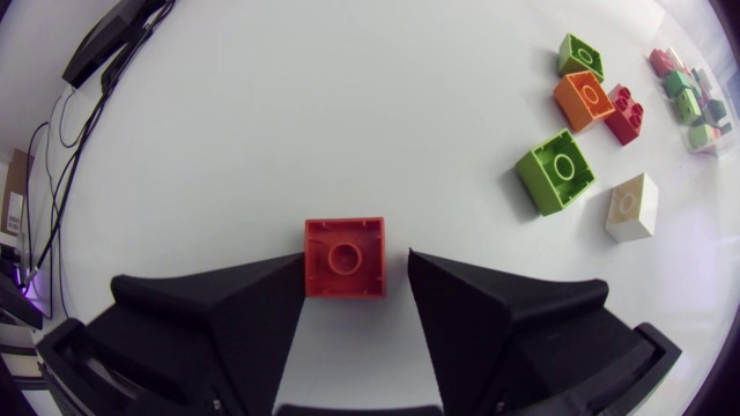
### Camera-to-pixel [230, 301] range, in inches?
1.8 in

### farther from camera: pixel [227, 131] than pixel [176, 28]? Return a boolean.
False

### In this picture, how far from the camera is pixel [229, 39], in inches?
7.0 in

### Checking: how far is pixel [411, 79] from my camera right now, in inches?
5.6 in

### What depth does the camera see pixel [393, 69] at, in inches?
5.7 in

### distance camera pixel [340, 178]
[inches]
5.2 in

